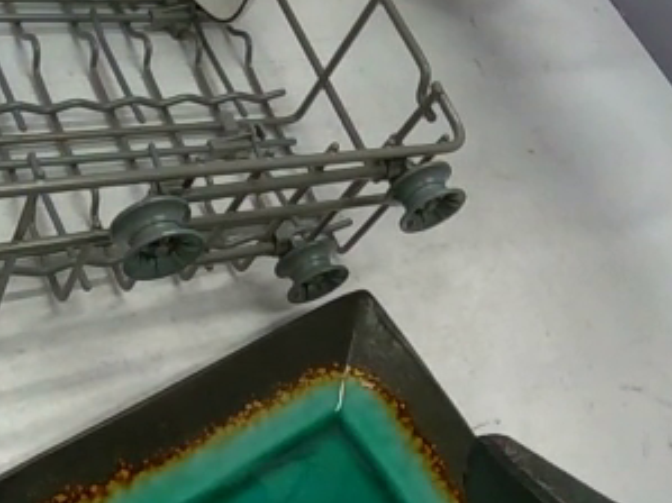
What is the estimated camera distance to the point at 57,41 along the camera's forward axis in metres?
0.433

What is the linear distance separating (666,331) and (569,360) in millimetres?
89

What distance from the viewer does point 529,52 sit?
634 millimetres

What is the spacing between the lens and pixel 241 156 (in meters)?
0.447

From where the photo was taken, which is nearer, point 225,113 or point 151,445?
point 151,445

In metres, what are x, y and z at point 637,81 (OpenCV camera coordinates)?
(0.218, -0.121, 0.683)

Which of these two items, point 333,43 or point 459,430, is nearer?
point 459,430

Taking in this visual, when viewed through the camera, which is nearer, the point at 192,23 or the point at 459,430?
the point at 459,430

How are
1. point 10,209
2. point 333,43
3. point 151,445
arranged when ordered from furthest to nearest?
point 333,43 → point 10,209 → point 151,445

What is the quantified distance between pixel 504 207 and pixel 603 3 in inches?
10.92

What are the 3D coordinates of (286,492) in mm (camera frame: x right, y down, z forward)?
(-20, 96, 344)

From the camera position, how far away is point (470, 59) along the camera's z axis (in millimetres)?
595

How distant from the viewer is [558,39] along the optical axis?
662mm

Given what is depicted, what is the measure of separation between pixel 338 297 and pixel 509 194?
0.184 meters

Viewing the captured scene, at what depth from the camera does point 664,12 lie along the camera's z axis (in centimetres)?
74.5

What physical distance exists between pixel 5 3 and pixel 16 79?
0.048 meters

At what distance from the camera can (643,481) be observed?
462mm

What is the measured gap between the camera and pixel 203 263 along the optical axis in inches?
15.54

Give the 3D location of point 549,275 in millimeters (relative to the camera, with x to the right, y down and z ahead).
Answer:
(120, 15, 516)

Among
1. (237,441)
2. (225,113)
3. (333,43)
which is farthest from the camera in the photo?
(333,43)

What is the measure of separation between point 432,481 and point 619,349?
0.594 ft

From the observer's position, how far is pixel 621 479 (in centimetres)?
45.6

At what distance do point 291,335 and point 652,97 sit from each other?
423 millimetres
